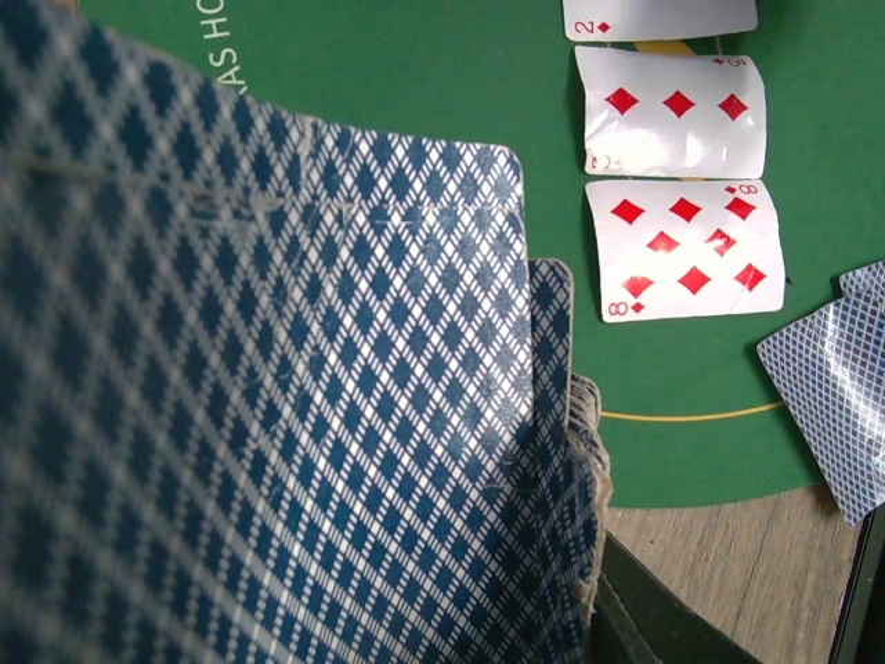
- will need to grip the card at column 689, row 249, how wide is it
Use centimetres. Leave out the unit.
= 5.8
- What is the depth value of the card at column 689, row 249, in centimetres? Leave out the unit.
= 22.7
